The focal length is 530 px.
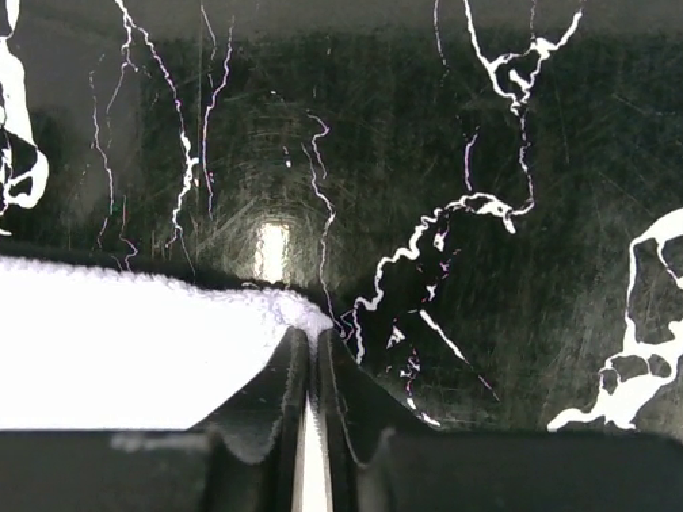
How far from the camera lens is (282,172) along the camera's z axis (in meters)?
0.147

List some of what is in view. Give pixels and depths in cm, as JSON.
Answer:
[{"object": "towel", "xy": [54, 340], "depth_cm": 17.2}]

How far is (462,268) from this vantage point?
140 mm

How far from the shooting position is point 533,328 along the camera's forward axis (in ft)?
0.457

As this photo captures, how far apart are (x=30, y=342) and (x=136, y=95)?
0.300ft

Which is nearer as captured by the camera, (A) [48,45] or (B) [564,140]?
(B) [564,140]

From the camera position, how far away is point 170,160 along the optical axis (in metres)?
0.154

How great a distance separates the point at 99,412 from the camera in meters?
0.174

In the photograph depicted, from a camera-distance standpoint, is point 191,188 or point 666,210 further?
point 191,188

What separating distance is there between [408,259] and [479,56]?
53 mm

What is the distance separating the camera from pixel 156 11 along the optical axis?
0.146 metres

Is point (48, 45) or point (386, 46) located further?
point (48, 45)

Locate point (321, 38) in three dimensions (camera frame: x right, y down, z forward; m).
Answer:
(-0.005, -0.056, 0.138)

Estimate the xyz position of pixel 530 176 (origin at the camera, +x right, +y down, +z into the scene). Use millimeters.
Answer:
(46, -19, 132)

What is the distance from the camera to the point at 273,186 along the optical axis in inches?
5.83

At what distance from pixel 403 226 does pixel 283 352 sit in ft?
0.153

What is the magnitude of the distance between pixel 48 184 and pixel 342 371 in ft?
0.392

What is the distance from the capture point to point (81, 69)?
0.155 metres
